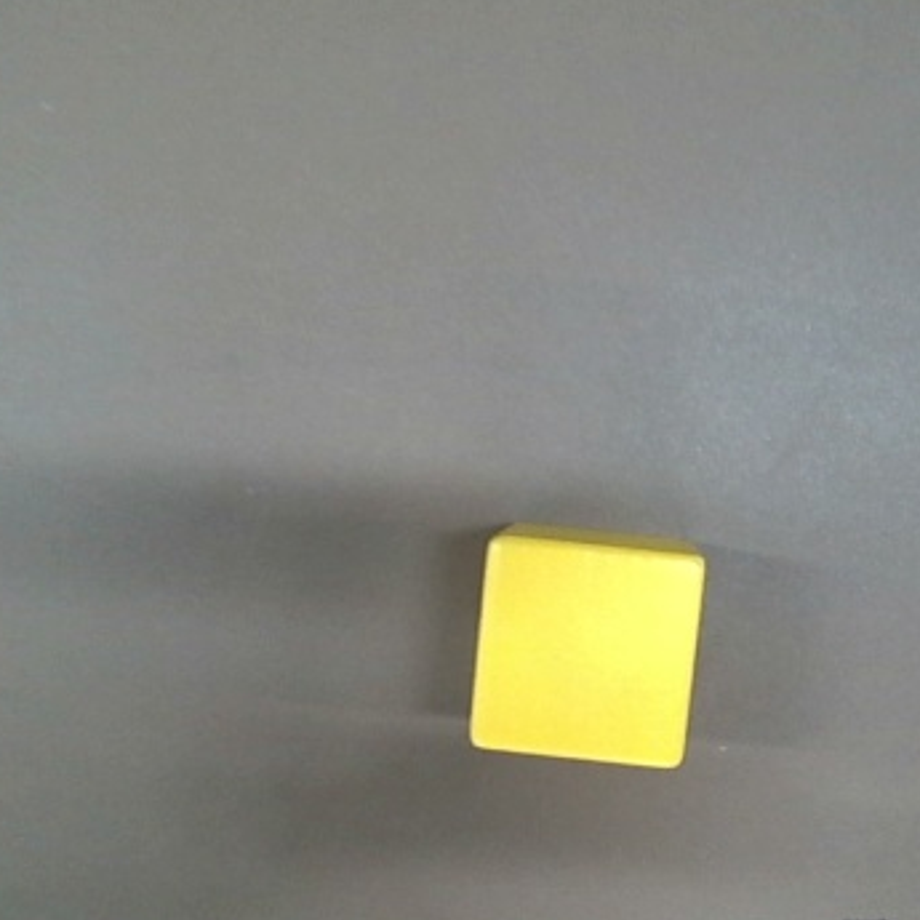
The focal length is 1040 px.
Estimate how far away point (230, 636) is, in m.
0.279
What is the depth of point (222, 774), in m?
0.283
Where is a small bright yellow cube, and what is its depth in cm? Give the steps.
Position in the image: (590, 617)
Edge pixels: (481, 633), (695, 657)
Apparent size = √((695 - 481)² + (657 - 633)²) = 215 px
Actual size ≈ 4.9 cm
Depth = focal length · actual size / apparent size = 1040 · 4.9 / 215 = 23.7 cm
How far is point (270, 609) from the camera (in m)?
0.278
